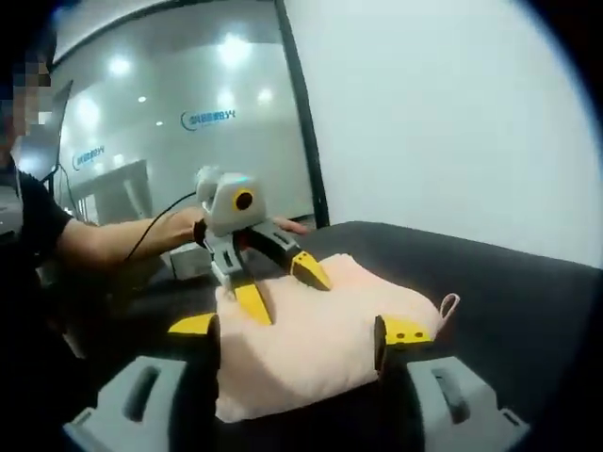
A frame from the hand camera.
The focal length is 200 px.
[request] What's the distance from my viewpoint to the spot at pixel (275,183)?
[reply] around 88.3 centimeters
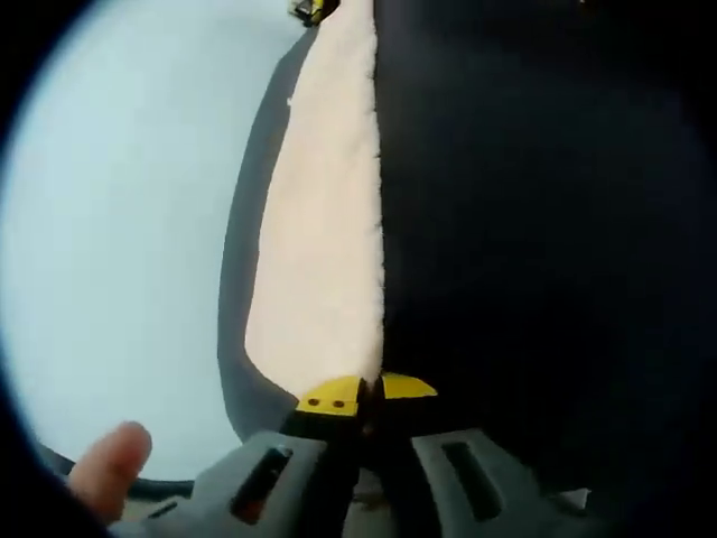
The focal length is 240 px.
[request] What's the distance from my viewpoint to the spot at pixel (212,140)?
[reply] around 47.1 centimeters
